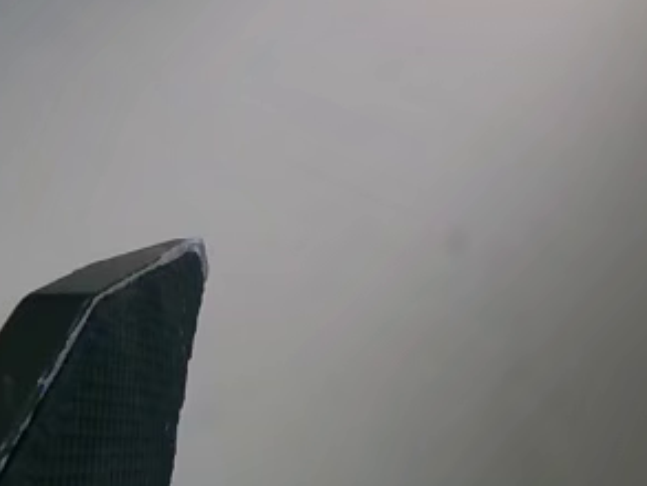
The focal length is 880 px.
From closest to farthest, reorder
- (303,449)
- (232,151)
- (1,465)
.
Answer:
1. (1,465)
2. (303,449)
3. (232,151)

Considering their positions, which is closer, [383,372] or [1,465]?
[1,465]

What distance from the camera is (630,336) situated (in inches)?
4.94

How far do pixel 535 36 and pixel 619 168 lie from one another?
0.103 ft

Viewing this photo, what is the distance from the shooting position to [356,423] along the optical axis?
0.119 m

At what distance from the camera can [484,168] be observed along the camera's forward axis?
0.141 meters

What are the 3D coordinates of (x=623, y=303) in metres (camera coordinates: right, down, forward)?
(0.045, 0.009, 0.128)

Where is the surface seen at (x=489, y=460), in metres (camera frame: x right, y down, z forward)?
(0.022, 0.029, 0.117)

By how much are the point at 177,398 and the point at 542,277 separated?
63mm

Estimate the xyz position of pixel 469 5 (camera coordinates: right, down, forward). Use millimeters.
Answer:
(27, -44, 159)

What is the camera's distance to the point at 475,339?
0.414 feet

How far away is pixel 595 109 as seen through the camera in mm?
147

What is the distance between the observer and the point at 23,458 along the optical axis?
0.212ft

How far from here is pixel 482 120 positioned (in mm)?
146

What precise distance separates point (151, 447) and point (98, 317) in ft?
0.052

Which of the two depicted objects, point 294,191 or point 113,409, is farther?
point 294,191

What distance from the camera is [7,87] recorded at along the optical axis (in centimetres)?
14.9

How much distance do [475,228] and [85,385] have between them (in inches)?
3.03

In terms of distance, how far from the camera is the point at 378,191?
0.139 metres

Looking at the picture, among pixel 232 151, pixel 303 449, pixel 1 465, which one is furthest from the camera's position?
pixel 232 151

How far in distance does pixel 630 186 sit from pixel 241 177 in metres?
0.063

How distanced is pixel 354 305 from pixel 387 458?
2.3 cm
